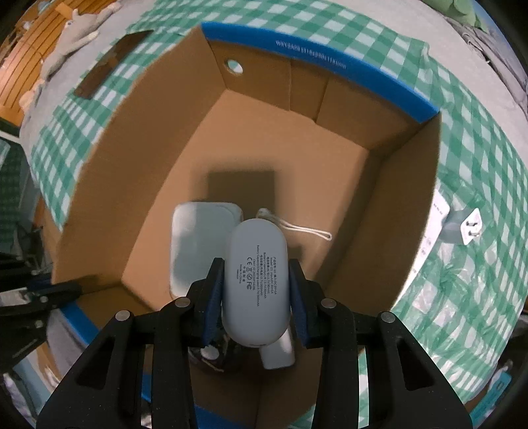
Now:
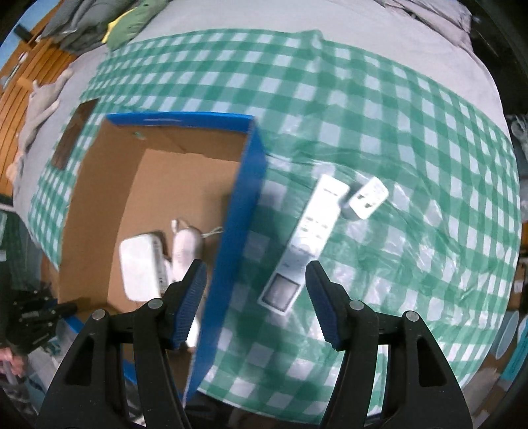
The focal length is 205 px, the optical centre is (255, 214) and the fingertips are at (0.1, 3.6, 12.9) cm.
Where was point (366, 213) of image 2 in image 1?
[468, 239]
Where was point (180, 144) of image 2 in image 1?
[293, 97]
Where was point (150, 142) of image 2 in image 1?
[241, 81]
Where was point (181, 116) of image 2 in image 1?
[345, 60]
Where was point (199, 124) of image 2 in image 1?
[371, 86]
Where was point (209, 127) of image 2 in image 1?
[382, 97]
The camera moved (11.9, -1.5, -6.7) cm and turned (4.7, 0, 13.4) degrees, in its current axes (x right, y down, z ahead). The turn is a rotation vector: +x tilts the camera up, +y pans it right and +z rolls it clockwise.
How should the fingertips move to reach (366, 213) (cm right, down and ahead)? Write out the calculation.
Same point in image 1: (468, 239)
Lens distortion: too large to triangulate
Depth by eye ≈ 19.8 cm
Right of the camera ≈ 12.0 cm
Down from the camera ≈ -0.1 cm
Offset = (right, down, depth) − fingertips = (12.0, -0.1, 19.8) − (0.1, 3.6, 12.9) = (11.9, -3.7, 6.9) cm
Between the fingers? no
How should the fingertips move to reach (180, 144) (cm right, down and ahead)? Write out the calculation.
Same point in image 1: (293, 97)
Lens distortion: too large to triangulate
Depth by eye ≈ 26.3 cm
Right of the camera ≈ -10.5 cm
Down from the camera ≈ -9.8 cm
Offset = (right, down, depth) − fingertips = (-10.5, -9.8, 26.3) − (0.1, 3.6, 12.9) = (-10.6, -13.4, 13.4) cm
Between the fingers? no
